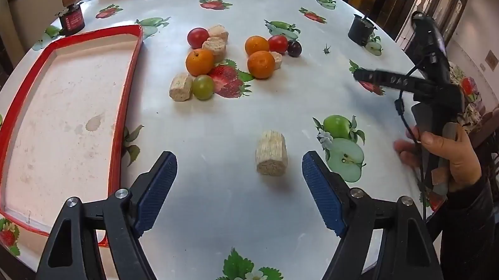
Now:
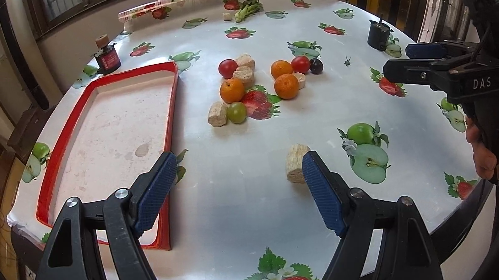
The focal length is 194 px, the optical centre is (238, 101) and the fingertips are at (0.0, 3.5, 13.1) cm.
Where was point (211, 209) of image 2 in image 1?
[168, 199]
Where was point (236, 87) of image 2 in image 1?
[205, 58]
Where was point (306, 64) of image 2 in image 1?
[284, 44]
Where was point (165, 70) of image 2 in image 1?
[129, 34]
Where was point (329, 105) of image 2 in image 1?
[305, 91]
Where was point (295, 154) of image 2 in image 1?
[268, 142]
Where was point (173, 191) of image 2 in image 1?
[126, 174]
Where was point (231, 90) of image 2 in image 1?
[199, 61]
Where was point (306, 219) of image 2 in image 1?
[277, 217]
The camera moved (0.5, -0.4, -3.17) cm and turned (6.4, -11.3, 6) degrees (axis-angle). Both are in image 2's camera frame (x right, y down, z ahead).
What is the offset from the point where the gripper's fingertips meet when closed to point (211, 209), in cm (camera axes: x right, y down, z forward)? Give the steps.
In image 1: (168, 199)
Lens distortion: noticeable, but triangulation still works here
With the camera's turn undone = (168, 199) rotated by (-6.4, 11.3, -6) degrees = (217, 228)
Shift in y = 228 - 209 = 19 px
Pixels from centre = 228 - 101 = 127 px
Depth = (focal length · move down - pixels from centre · move ahead) / shift = (194 · (-0.4) - 127 · (-3.17)) / 19 = (-77.6 - (-402.59)) / 19 = 324.99 / 19 = 17.1 cm
Right of the camera ≈ -2.7 cm
Down from the camera ≈ 10.8 cm
From the fingertips = (right, down, depth) - fingertips = (-2.7, 10.8, 17.1) - (0.0, 3.5, 13.1) = (-2.7, 7.3, 4.0) cm
Is that point where the fingertips would close? no
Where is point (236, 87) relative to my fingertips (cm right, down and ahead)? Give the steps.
In image 1: (205, 58)
Lens distortion: small
With the camera's turn undone = (205, 58) rotated by (-6.4, 11.3, -6) degrees = (241, 82)
Shift in x = 241 - 236 = 5 px, too small to triangulate
Estimated depth ≈ 27.0 cm
Right of the camera = (x - centre x) · depth / focal length = (236 - 238) · 27.0 / 194 = -0.3 cm
Down from the camera = (y - centre y) · depth / focal length = (87 - 101) · 27.0 / 194 = -1.9 cm
From the fingertips = (right, down, depth) - fingertips = (-0.3, -1.9, 27.0) - (0.0, 3.5, 13.1) = (-0.3, -5.4, 13.9) cm
Is that point where the fingertips would close? no
